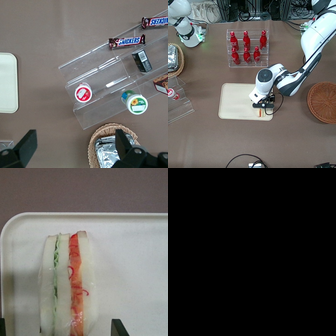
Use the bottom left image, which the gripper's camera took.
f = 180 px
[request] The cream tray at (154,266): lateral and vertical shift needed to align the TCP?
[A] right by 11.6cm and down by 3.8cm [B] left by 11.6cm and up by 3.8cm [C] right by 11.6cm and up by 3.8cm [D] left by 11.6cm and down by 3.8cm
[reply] C
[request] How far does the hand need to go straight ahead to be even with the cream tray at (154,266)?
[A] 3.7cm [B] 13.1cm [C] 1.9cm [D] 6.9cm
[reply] D
